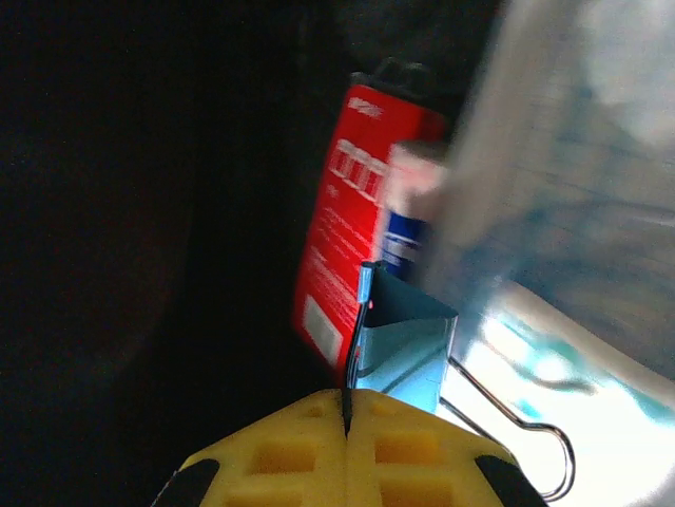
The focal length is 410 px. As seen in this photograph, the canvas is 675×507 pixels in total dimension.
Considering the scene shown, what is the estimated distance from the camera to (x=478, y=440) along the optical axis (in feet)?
0.22

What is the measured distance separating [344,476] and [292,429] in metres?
0.02

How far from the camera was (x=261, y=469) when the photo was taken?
0.220 ft

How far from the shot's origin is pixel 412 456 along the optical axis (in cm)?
7.2

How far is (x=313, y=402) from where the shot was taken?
0.08 meters

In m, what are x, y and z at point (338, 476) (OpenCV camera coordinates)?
(0.000, 0.032, 0.058)

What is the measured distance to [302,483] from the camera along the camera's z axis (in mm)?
58

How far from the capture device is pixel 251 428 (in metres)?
0.07

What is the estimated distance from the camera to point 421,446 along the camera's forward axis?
7.1 centimetres

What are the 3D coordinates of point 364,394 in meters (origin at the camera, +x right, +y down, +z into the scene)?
(0.005, 0.029, 0.086)

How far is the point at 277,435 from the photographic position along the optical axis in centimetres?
7.1

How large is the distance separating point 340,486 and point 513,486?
23 millimetres

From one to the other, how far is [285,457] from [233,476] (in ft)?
0.05

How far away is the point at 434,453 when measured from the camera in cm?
6.9

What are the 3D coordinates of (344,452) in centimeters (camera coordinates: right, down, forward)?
(0.1, 3.1, 6.4)
